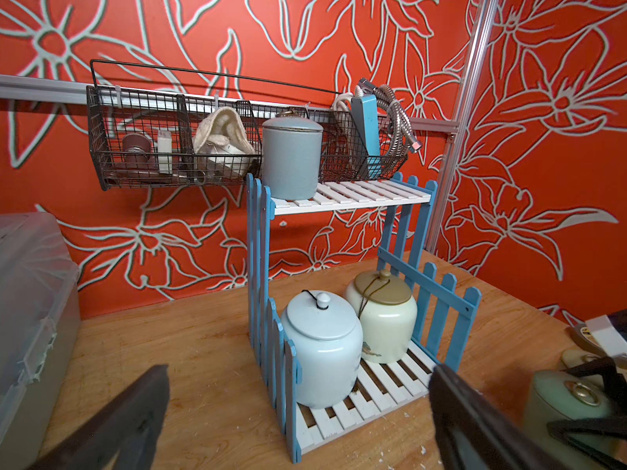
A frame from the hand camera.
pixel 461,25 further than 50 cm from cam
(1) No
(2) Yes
(2) Yes
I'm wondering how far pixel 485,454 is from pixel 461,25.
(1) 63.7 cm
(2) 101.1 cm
(2) 101.1 cm
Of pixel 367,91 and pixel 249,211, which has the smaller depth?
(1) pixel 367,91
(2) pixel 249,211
(2) pixel 249,211
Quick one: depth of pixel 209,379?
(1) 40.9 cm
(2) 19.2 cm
(1) 40.9 cm
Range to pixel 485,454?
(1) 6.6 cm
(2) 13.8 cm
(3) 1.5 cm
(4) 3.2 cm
(1) 6.6 cm
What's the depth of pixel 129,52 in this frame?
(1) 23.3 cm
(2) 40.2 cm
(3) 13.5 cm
(2) 40.2 cm
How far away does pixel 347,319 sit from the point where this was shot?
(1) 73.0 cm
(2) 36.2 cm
(2) 36.2 cm
